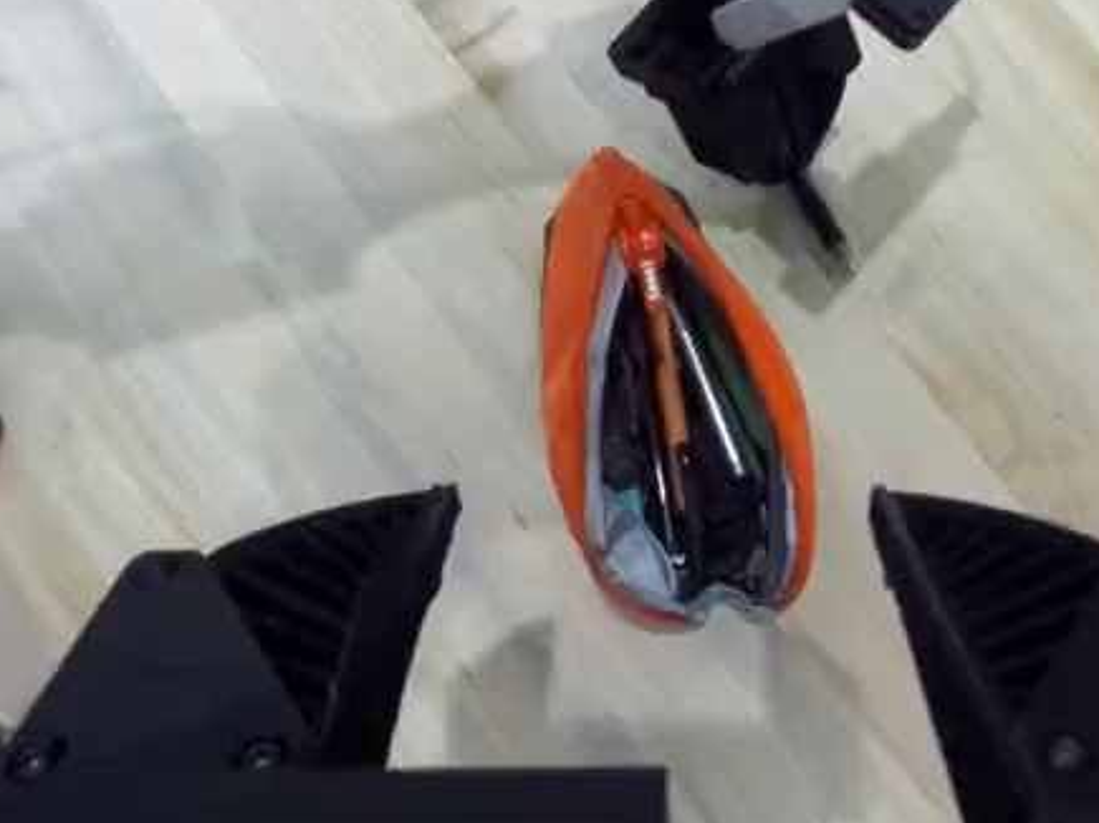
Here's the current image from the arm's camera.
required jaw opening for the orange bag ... 11 centimetres
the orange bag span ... 21 centimetres
